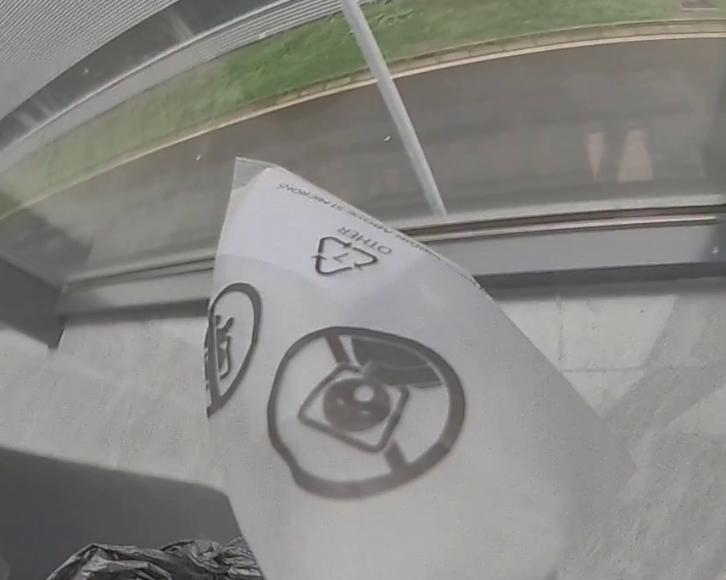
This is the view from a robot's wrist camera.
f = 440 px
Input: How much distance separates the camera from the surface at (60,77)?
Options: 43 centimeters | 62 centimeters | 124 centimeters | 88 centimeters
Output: 43 centimeters
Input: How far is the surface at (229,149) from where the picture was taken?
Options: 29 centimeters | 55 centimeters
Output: 55 centimeters
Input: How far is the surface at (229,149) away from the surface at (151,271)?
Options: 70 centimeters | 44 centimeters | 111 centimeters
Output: 44 centimeters
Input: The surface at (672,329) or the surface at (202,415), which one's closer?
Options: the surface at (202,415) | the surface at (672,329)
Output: the surface at (672,329)
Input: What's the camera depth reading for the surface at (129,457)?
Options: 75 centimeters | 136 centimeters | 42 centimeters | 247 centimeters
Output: 75 centimeters
